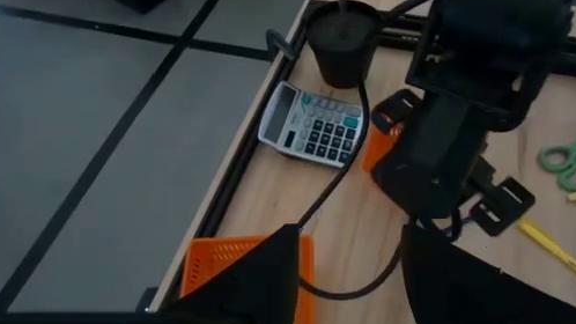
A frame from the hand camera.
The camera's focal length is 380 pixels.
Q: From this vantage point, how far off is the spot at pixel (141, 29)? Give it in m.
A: 2.18 m
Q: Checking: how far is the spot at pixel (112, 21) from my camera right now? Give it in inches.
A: 89 in
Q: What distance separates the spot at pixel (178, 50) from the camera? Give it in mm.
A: 2020 mm
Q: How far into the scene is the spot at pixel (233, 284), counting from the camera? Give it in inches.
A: 3 in
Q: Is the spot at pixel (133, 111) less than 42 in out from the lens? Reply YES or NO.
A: NO
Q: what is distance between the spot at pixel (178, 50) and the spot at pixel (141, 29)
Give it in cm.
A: 33 cm
